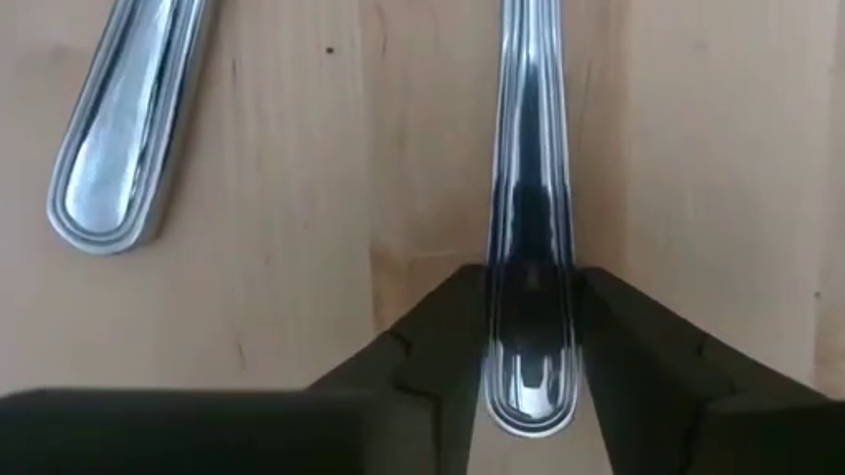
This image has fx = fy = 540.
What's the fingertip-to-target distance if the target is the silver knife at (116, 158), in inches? 3.1 in
